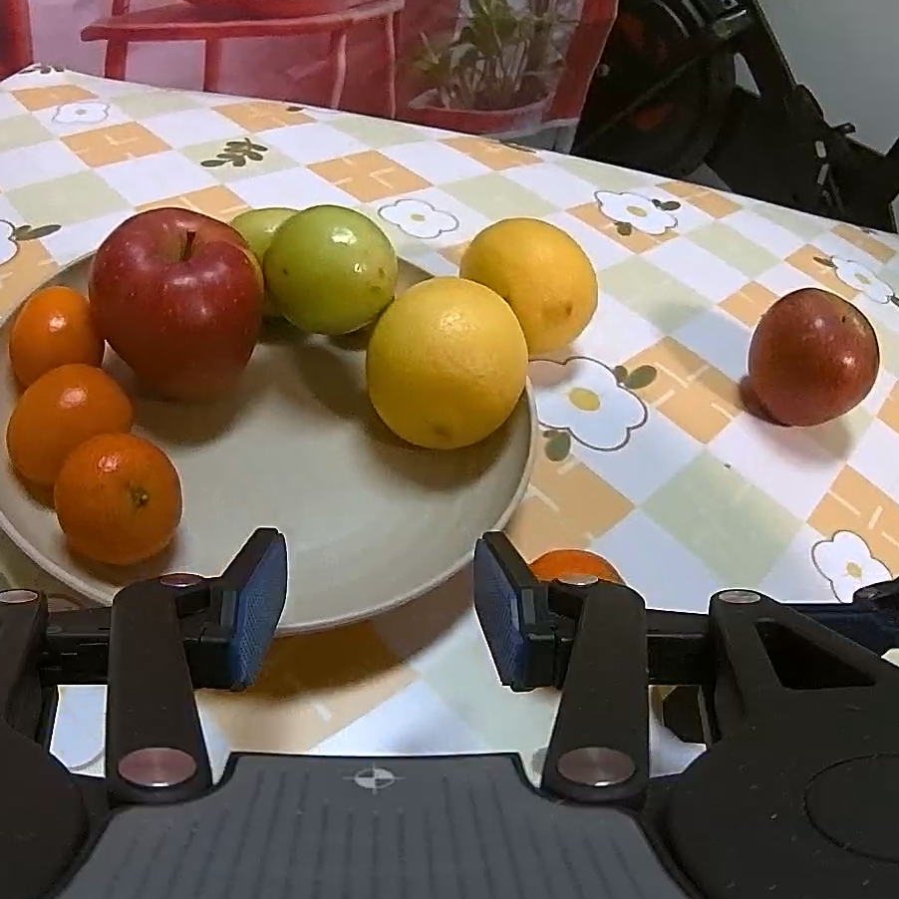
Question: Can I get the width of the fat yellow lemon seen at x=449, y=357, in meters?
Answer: 0.055 m

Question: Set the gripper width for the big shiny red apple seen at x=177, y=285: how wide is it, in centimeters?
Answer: 5.9 cm

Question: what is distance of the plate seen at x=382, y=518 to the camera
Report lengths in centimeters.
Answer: 24.1 cm

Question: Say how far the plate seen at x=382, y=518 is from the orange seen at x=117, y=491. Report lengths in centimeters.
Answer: 8.8 cm

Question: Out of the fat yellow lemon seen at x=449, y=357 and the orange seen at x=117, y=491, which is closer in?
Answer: the orange

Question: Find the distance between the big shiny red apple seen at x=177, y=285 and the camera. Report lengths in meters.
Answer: 0.232 m

